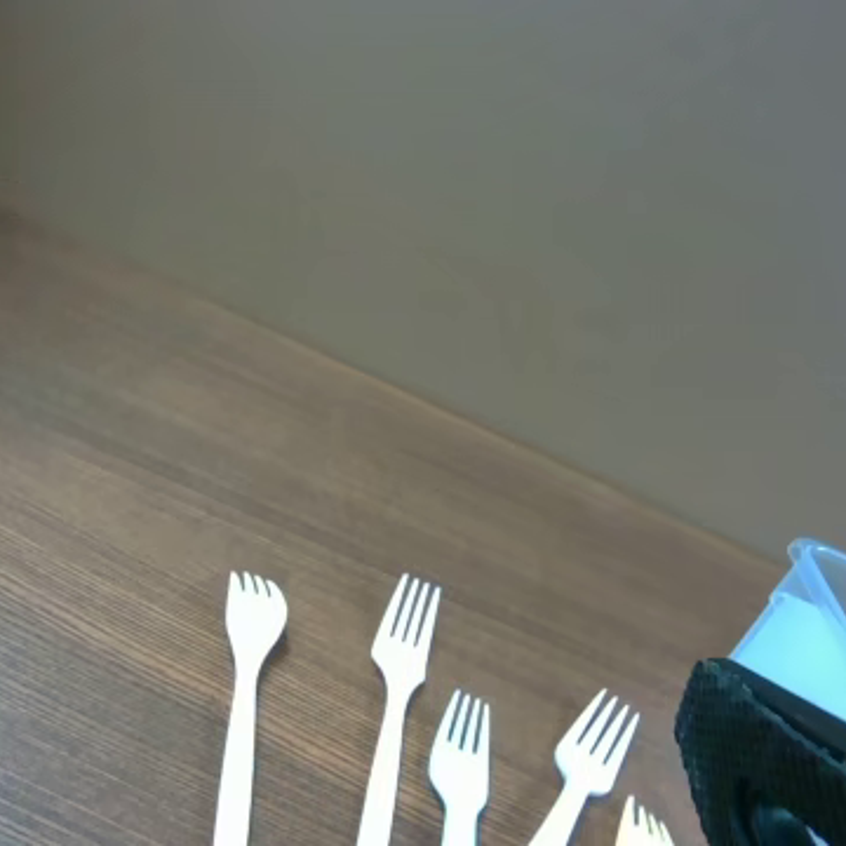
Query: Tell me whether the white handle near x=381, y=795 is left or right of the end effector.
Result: Should be right.
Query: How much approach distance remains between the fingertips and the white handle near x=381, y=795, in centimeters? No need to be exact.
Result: Roughly 13 cm.
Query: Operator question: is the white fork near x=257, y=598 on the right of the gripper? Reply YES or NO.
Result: NO
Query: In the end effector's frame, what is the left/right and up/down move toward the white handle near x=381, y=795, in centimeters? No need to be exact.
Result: The gripper should go 2 cm right and 19 cm down.
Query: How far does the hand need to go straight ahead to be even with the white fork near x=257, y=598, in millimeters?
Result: That'd be 207 mm.
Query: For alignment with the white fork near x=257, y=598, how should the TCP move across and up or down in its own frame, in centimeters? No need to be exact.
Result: The alignment correction needed for the white fork near x=257, y=598 in gripper coordinates is 3 cm left and 15 cm down.
